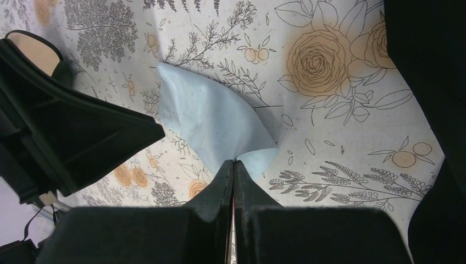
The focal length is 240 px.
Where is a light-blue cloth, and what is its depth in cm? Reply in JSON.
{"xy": [204, 112], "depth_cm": 19.6}
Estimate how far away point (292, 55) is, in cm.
15.7
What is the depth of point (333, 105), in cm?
15.3
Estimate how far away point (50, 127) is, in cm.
15.5
